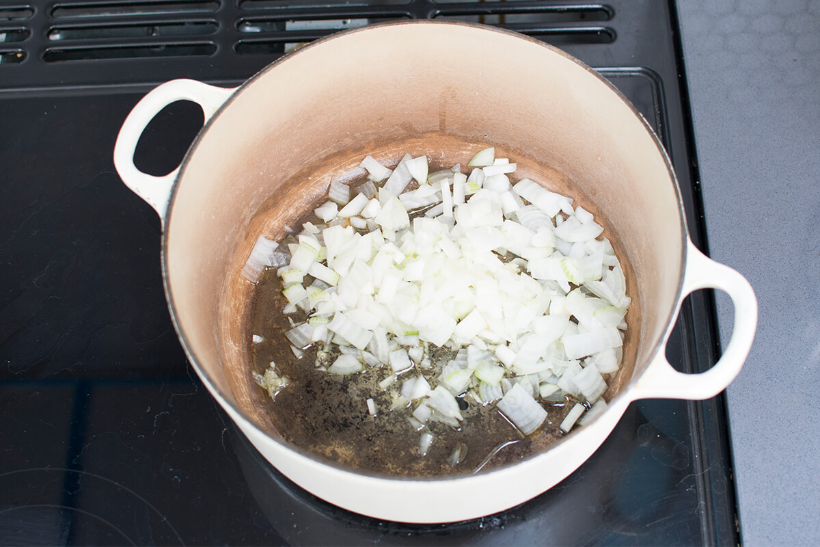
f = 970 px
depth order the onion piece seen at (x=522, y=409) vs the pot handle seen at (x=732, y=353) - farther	The onion piece.
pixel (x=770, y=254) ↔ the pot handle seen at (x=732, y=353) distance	13.3 centimetres.
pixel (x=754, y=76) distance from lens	55.6 centimetres.
